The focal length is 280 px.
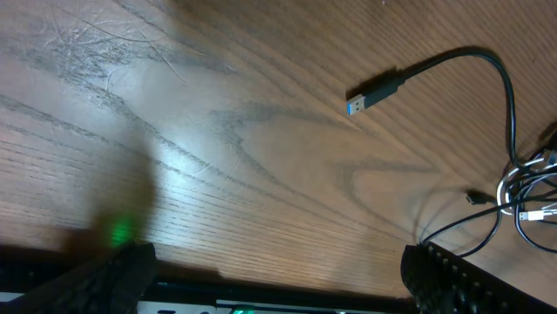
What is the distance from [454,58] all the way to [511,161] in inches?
6.50

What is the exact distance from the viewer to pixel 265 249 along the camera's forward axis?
0.907ft

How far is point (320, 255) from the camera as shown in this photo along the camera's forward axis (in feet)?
0.997

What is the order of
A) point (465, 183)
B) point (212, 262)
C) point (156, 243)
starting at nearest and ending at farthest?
1. point (156, 243)
2. point (212, 262)
3. point (465, 183)

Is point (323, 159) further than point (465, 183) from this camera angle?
No

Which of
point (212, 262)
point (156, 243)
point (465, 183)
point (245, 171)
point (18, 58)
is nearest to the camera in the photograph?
point (18, 58)

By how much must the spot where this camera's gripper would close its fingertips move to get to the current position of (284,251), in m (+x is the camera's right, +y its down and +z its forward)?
(0.004, 0.061, 0.190)

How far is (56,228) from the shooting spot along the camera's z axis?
20.6 centimetres

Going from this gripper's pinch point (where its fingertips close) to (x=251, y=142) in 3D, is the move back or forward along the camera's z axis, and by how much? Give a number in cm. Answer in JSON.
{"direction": "forward", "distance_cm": 10.9}

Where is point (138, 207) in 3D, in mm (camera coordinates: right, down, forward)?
(-107, 37, 213)

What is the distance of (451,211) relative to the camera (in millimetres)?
320

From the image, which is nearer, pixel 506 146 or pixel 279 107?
pixel 279 107

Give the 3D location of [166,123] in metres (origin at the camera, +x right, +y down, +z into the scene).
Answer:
(-0.073, -0.022, 0.181)

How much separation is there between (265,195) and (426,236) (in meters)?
0.222

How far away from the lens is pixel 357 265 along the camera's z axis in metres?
0.335

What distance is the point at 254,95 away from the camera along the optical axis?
18.5 centimetres

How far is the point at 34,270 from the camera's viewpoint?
216 mm

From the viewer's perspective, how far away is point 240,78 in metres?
0.176

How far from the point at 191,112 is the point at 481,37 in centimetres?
21.1

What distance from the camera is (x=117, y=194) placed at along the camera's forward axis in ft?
0.663

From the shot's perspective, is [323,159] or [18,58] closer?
[18,58]

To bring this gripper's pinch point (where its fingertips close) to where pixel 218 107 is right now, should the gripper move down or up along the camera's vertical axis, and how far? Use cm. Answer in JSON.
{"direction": "up", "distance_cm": 6.6}

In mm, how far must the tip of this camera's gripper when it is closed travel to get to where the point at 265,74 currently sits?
120

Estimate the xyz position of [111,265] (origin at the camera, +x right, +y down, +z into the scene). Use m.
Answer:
(-0.047, 0.030, 0.078)

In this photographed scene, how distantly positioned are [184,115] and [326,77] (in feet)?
0.319

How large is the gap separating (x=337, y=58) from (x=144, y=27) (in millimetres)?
115

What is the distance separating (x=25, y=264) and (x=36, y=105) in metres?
0.140
